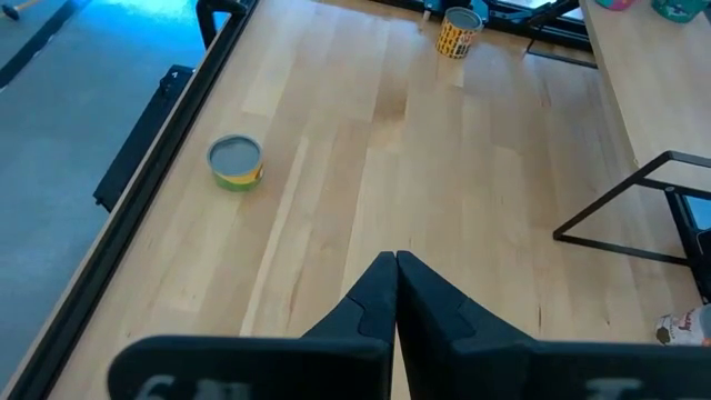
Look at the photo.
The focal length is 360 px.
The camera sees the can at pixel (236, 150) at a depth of 17.6 in.
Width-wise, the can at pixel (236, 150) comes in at 2.4 in.
